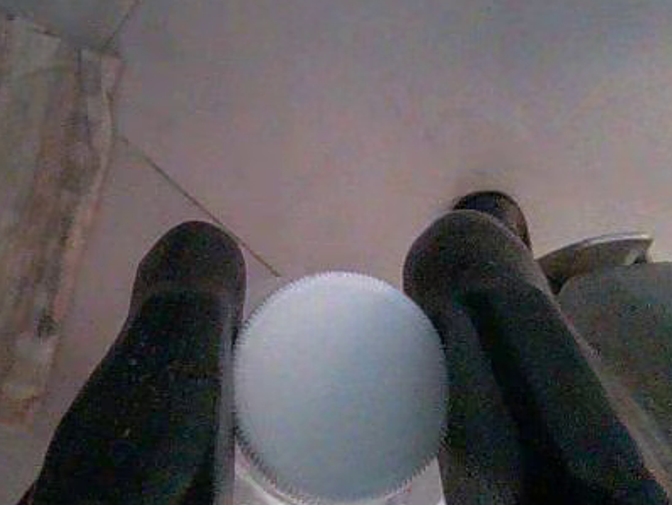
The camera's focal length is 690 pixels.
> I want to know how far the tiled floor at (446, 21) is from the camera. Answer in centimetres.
Depth: 57.1 cm.
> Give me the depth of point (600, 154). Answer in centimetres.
I'd estimate 56.9 cm.
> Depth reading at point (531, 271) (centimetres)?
It's about 9.0 cm away.
